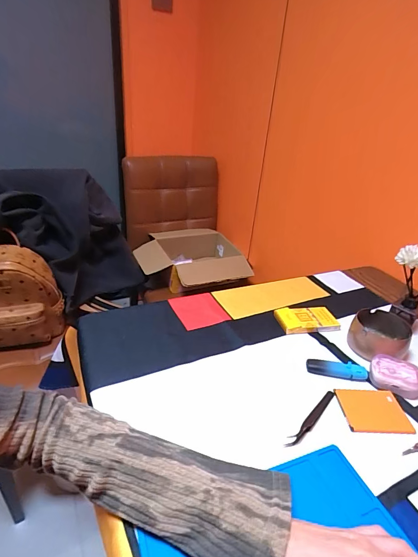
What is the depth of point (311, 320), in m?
0.571
